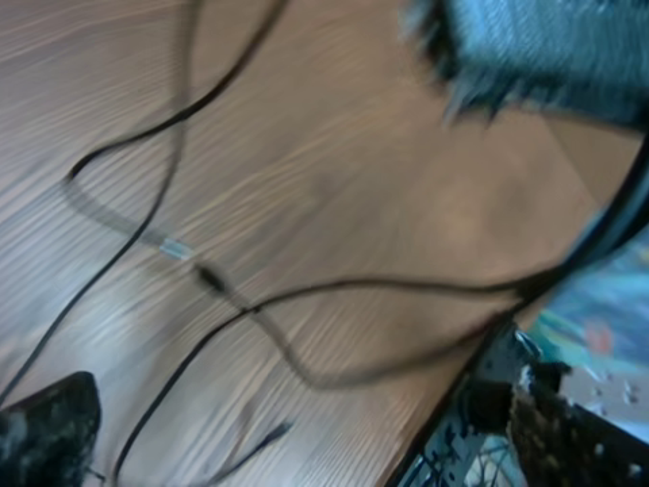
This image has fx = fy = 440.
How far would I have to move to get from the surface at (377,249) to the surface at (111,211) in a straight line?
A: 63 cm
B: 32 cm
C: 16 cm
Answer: B
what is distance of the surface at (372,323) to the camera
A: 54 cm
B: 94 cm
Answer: A
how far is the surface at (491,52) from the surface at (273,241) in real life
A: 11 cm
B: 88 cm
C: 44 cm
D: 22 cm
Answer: C
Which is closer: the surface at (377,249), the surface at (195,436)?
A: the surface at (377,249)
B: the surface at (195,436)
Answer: B
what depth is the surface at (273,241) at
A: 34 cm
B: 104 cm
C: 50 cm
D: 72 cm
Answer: C
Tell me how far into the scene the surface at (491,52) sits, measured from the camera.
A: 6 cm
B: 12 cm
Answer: A
